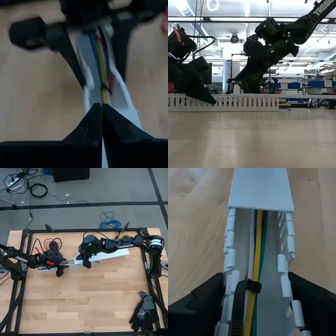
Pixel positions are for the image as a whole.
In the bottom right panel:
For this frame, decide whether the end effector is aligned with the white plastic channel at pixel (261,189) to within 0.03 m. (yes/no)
no
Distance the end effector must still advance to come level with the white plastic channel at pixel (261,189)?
0.026 m ahead.
